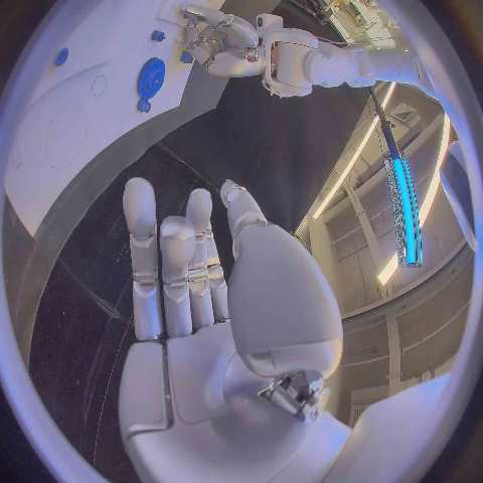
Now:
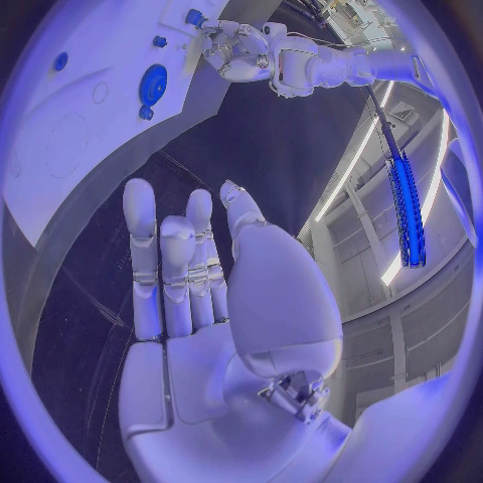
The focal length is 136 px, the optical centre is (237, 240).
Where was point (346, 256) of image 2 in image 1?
[344, 254]
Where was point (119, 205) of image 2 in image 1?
[117, 199]
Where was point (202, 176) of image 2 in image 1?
[200, 170]
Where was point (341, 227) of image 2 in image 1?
[339, 225]
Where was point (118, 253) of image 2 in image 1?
[115, 245]
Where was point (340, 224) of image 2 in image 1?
[338, 222]
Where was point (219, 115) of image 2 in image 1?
[218, 109]
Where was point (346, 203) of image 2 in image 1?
[345, 202]
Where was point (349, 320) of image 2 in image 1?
[345, 318]
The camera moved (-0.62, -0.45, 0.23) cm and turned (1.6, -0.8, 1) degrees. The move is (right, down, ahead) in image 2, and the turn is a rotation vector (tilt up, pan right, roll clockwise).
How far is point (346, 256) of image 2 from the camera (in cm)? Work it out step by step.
Same point in image 1: (344, 254)
Lens distortion: too large to triangulate
Depth by eye: about 229.0 cm
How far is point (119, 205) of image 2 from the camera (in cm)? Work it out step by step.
Same point in image 1: (117, 199)
Lens distortion: too large to triangulate
Depth by eye: about 60.5 cm
